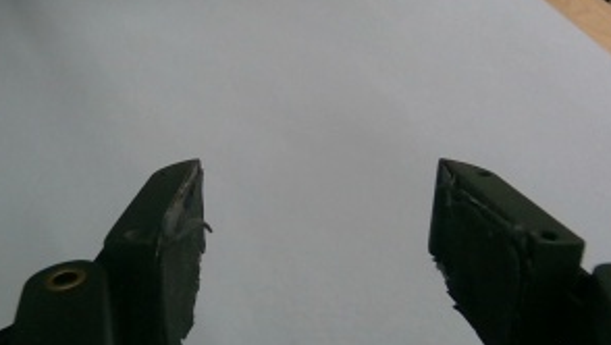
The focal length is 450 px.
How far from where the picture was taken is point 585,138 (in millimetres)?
336

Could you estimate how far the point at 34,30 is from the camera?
0.973ft

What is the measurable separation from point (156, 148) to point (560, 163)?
0.887ft

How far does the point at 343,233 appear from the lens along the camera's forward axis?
26.6 cm

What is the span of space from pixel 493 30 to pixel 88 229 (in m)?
0.341

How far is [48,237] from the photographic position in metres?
0.233

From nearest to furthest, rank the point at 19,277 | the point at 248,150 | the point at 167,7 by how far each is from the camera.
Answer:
1. the point at 19,277
2. the point at 248,150
3. the point at 167,7

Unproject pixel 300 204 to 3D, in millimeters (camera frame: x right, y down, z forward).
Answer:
(-4, 19, 270)

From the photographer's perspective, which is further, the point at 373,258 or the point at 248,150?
the point at 248,150

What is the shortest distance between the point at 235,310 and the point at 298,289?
3.5cm

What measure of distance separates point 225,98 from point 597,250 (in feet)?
0.833

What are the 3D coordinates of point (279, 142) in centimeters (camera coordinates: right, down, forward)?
(-1.7, -1.9, 28.9)

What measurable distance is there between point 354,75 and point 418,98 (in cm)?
4.9

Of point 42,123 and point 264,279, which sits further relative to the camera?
point 42,123

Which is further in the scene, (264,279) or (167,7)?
(167,7)

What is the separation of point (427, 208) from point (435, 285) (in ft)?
0.157

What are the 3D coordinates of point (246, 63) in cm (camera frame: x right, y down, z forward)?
(-4.2, -7.7, 31.6)

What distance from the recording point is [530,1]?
408 mm

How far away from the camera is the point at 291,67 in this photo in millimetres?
322

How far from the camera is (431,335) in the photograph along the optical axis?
0.245 m

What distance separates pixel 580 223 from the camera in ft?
0.978

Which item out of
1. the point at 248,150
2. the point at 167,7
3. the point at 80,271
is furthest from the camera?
the point at 167,7

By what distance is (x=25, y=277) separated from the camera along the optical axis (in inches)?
8.72
